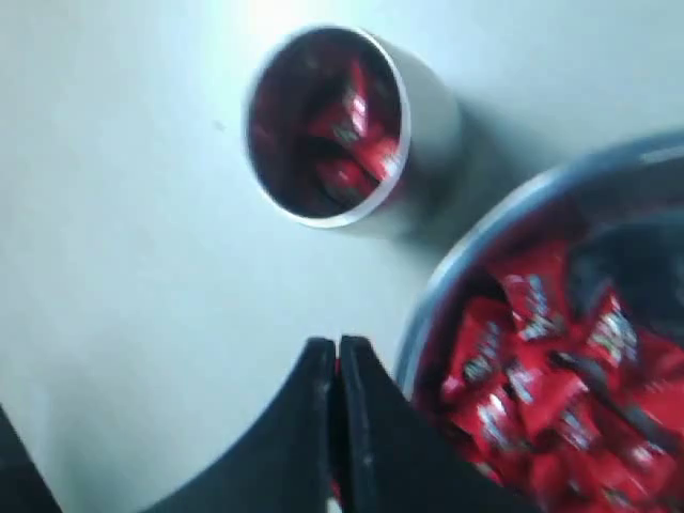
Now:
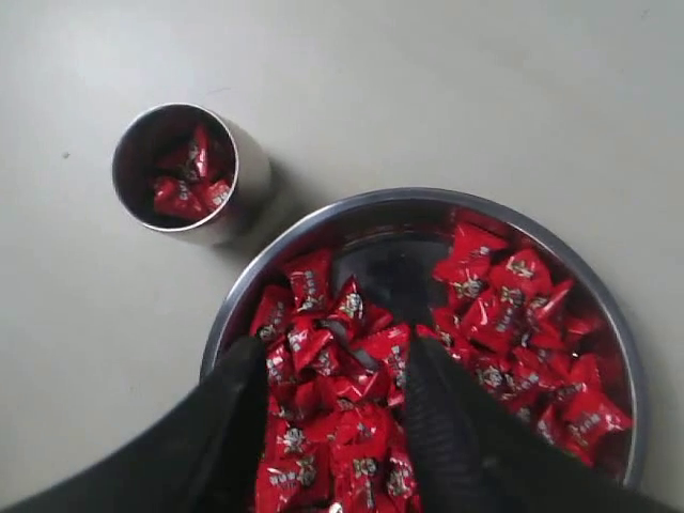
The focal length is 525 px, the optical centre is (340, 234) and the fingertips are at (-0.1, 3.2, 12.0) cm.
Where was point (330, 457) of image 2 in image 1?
out of view
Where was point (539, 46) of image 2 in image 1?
out of view
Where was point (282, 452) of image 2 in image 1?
out of view
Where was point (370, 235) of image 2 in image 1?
[634, 215]
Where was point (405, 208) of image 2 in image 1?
out of view
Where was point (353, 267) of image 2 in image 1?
[609, 270]
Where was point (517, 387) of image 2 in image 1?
out of view
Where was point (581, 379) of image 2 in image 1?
out of view
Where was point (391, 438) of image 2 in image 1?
out of view
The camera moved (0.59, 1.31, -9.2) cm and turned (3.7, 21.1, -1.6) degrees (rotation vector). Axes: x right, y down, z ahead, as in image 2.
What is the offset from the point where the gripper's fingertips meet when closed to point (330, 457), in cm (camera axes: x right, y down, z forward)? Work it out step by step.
In image 1: out of view, so can't triangulate
Depth by eye ≈ 29.3 cm
Right of the camera = (x - centre x) × depth / focal length = (330 - 340) × 29.3 / 525 = -0.6 cm
Down from the camera = (y - centre y) × depth / focal length = (457 - 234) × 29.3 / 525 = 12.4 cm
From the fingertips = (right, down, depth) - fingertips = (-0.6, 12.4, 29.3) - (-0.1, 3.2, 12.0) = (-0.5, 9.2, 17.3) cm
Between the fingers? no
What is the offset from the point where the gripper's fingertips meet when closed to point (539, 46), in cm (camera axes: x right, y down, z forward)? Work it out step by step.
In image 1: out of view, so can't triangulate
Depth by eye ≈ 31.5 cm
Right of the camera ≈ 11.8 cm
Down from the camera ≈ -11.1 cm
From the fingertips = (right, down, depth) - fingertips = (11.8, -11.1, 31.5) - (-0.1, 3.2, 12.0) = (11.9, -14.3, 19.5) cm
Between the fingers? no
